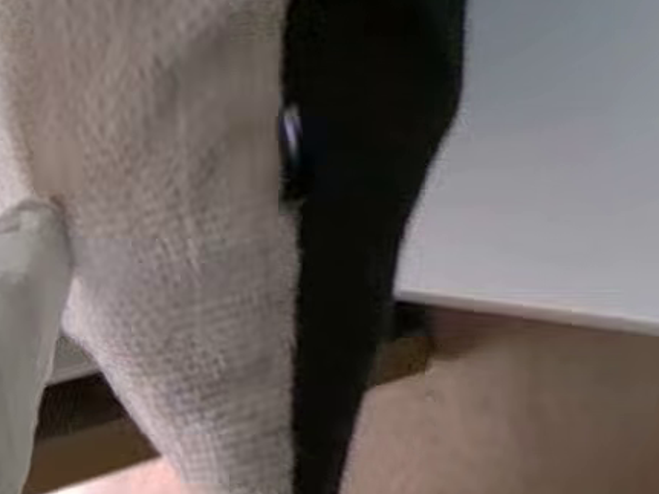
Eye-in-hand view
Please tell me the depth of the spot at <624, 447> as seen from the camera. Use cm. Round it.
Roughly 82cm.
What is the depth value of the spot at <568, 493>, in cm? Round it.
It's about 88cm away.
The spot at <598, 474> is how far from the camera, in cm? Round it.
It's 85cm away.
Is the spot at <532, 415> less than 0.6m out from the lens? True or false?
False
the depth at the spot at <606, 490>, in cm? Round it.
Estimated at 85cm.
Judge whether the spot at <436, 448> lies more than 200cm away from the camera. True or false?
False
